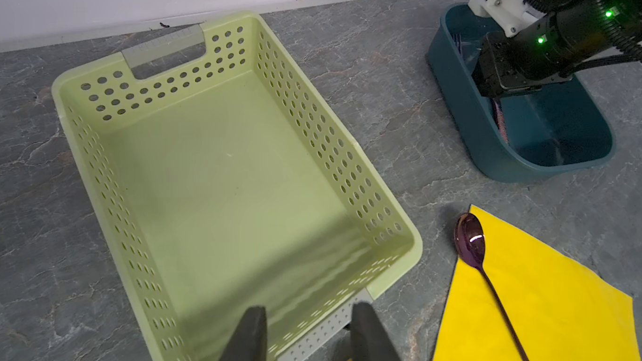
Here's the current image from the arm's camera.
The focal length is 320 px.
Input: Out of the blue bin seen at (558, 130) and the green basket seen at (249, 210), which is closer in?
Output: The green basket
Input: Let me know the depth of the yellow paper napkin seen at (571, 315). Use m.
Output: ~0.337 metres
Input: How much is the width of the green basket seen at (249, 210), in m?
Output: ~0.217 metres
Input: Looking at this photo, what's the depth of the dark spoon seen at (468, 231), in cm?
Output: ~34.2 centimetres
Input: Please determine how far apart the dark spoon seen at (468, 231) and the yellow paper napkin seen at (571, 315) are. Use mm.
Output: ~136 millimetres
